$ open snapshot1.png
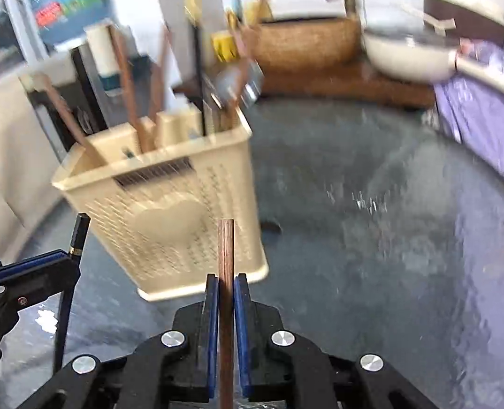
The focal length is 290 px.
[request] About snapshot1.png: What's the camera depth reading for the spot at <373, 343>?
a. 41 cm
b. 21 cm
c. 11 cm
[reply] b
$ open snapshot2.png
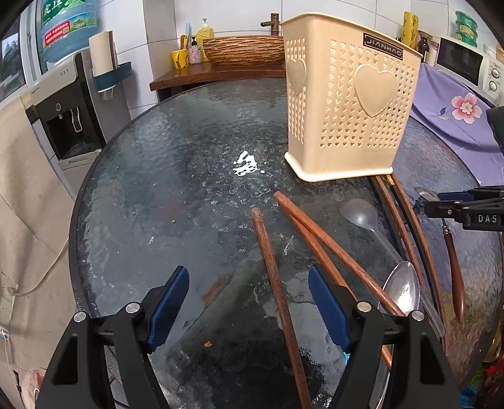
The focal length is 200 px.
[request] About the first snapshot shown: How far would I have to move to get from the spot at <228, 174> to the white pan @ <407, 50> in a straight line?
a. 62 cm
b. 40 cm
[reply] a
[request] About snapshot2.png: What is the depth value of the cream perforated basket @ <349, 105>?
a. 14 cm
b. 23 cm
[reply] a
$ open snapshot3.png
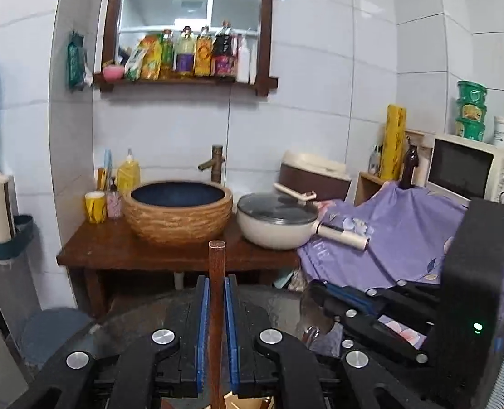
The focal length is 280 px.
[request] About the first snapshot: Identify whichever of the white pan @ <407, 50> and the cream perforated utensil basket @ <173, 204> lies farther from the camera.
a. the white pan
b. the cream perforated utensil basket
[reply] a
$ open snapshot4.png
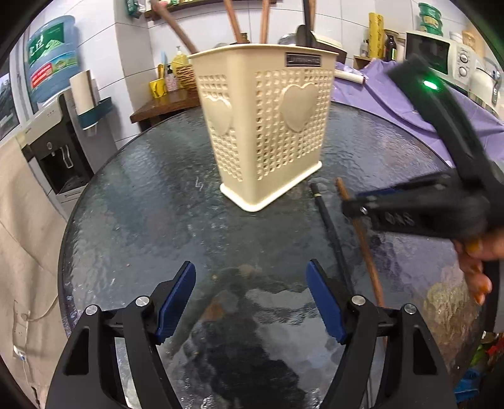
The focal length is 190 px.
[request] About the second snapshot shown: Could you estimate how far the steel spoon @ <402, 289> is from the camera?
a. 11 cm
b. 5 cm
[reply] a
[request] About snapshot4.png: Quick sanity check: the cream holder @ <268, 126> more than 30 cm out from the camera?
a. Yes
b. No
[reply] b
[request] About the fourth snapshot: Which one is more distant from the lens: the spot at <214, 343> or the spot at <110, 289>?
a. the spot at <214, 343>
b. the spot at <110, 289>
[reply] b
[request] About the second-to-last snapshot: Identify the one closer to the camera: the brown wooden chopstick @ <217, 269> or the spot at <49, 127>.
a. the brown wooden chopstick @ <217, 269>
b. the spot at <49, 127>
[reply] a
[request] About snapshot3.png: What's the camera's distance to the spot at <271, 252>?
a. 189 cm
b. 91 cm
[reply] b
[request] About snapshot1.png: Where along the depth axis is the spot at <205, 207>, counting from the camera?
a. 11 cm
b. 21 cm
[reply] b
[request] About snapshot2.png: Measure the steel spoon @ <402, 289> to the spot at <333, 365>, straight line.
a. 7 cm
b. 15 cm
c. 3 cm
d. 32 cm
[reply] a
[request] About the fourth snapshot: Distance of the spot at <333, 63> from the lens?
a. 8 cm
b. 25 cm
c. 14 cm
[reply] c
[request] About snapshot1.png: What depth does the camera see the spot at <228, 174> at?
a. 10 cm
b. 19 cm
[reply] b
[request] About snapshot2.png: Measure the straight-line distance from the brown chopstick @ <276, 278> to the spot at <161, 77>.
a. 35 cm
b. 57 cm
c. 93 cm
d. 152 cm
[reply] c
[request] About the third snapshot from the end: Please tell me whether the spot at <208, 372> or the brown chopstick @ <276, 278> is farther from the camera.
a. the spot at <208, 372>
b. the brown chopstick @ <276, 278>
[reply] b
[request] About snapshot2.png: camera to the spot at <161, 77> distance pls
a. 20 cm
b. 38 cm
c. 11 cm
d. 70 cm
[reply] d
